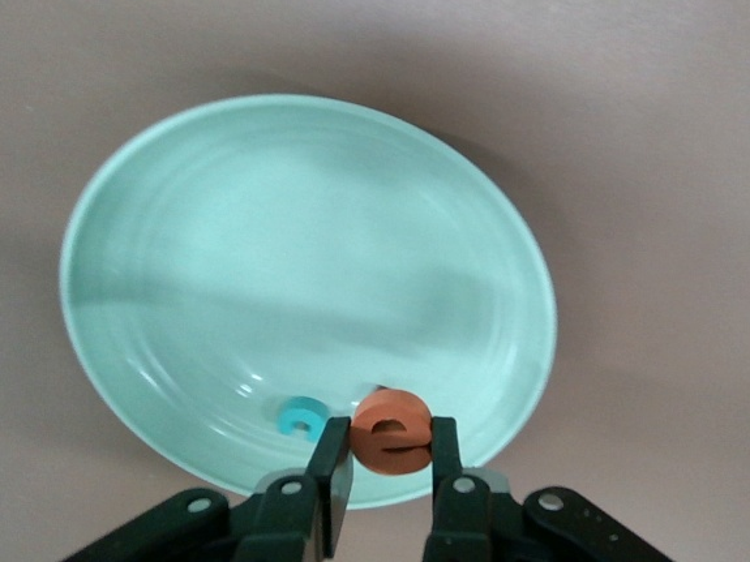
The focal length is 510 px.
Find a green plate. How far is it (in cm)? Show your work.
Position in the image: (236, 264)
Endpoints: (63, 318), (542, 259)
Apparent size = √((542 − 63)² + (318 − 259)²) = 483 px
Physical size ≈ 19.1 cm
Depth = focal length × physical size ÷ apparent size = 510 × 19.1 ÷ 483 = 20.2 cm
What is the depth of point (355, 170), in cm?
19.6
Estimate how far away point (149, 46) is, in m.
0.182
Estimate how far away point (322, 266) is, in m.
0.217
